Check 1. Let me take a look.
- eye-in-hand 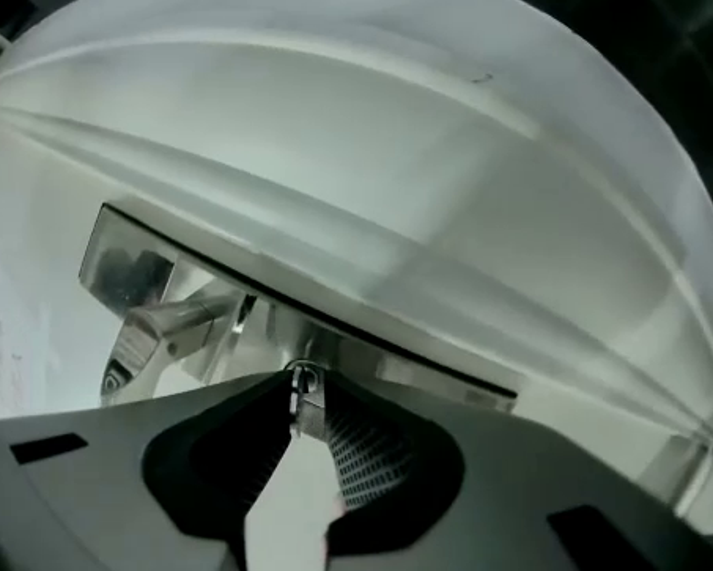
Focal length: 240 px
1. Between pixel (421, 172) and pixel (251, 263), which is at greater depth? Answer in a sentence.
Comparing how far pixel (421, 172) and pixel (251, 263) are from the camera, the farther is pixel (251, 263).
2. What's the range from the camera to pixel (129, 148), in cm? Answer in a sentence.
Pixel (129, 148) sits 8.7 cm from the camera.
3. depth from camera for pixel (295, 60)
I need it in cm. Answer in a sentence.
Seen from the camera, pixel (295, 60) lies at a depth of 7.8 cm.
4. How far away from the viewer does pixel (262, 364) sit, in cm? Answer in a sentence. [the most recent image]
As far as I can tell, pixel (262, 364) is 12.2 cm from the camera.
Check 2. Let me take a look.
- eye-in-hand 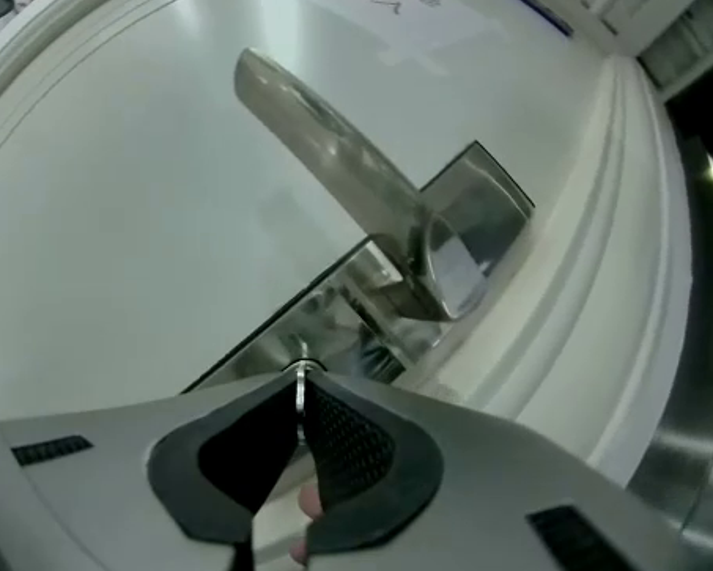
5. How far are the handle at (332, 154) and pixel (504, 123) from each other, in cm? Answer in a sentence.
distance from the handle at (332, 154) to pixel (504, 123) is roughly 19.8 cm
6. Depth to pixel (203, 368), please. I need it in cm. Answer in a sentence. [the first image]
Measured from the camera, pixel (203, 368) is 12.4 cm away.
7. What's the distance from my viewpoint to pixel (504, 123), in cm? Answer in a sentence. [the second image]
The z-distance from the camera to pixel (504, 123) is 17.1 cm.
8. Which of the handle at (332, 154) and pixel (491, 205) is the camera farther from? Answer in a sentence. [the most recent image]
Between pixel (491, 205) and the handle at (332, 154), the one that lies farther from the camera is pixel (491, 205).
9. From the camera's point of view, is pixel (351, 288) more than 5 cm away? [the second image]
Yes
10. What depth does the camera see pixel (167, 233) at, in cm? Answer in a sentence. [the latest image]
Looking through the camera, pixel (167, 233) is about 11.2 cm away.
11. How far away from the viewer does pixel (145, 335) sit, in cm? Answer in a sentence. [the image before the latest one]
From the lens, pixel (145, 335) is about 6.8 cm away.
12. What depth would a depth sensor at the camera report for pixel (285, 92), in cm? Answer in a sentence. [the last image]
The depth at pixel (285, 92) is 6.5 cm.
